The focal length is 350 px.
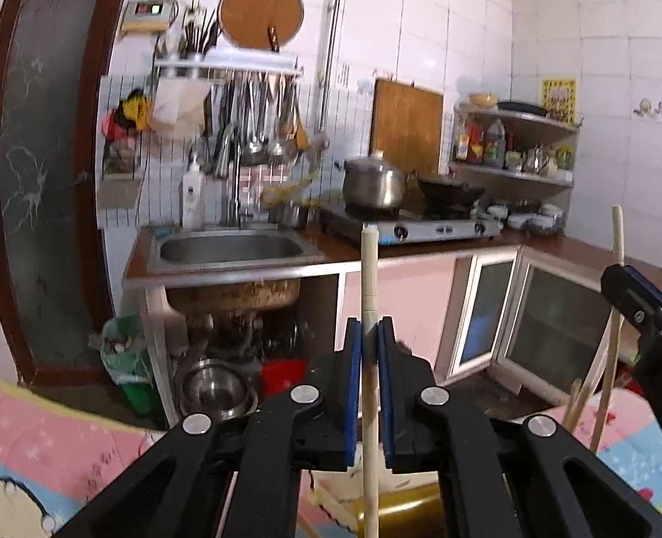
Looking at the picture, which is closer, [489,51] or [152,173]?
[152,173]

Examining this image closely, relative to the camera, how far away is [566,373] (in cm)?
122.1

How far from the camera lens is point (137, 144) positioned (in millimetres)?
1095

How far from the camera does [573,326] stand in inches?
46.60

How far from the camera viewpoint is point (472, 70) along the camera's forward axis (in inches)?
65.73

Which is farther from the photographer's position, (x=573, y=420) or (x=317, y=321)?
(x=317, y=321)

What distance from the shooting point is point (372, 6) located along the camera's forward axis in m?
1.301

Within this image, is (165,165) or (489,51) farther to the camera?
(489,51)

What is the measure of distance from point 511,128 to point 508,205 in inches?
19.02

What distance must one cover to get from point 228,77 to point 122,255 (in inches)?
32.06

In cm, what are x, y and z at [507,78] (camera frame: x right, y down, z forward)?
(114.4, -125.3, 180.8)

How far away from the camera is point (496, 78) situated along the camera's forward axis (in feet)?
5.805

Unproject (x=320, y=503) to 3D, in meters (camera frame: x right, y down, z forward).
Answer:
(-0.016, 0.224, 0.276)

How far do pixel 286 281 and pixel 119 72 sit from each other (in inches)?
40.76

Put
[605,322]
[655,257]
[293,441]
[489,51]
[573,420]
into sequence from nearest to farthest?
[293,441], [573,420], [605,322], [655,257], [489,51]

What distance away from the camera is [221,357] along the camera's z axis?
4.039ft

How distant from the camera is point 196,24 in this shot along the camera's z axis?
1012 mm

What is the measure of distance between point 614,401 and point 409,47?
1728 mm

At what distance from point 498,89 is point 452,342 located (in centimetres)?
160.7

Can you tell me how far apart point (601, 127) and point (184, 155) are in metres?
2.079

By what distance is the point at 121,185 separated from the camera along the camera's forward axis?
3.766 ft

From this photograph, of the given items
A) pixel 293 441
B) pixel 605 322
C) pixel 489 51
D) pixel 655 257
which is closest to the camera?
pixel 293 441

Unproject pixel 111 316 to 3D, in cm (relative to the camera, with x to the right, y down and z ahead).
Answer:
(-96.6, 22.0, 128.4)
